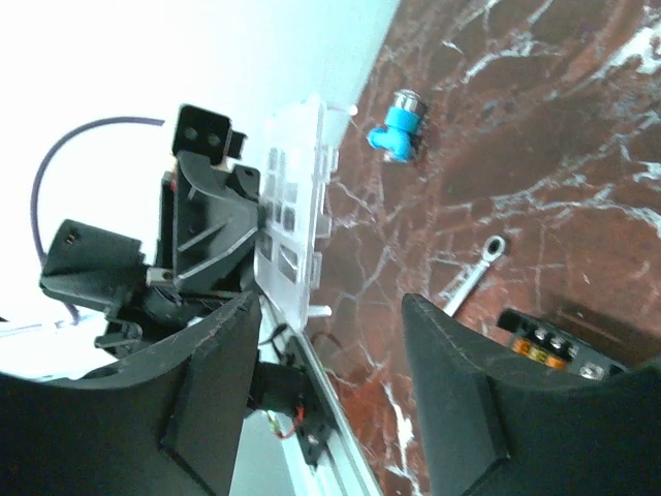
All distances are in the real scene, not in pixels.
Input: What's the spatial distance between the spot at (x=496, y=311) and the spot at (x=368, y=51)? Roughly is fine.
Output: 533 millimetres
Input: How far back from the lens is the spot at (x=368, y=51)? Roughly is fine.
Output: 678 millimetres
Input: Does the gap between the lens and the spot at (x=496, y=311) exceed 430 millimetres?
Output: No
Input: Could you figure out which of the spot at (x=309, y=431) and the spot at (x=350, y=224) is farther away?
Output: The spot at (x=350, y=224)
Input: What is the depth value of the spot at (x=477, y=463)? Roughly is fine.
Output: 73 millimetres
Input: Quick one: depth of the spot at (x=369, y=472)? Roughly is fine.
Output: 392 millimetres
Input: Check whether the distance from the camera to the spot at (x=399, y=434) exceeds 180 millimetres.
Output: Yes
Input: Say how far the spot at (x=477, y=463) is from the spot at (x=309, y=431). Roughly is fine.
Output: 443 millimetres
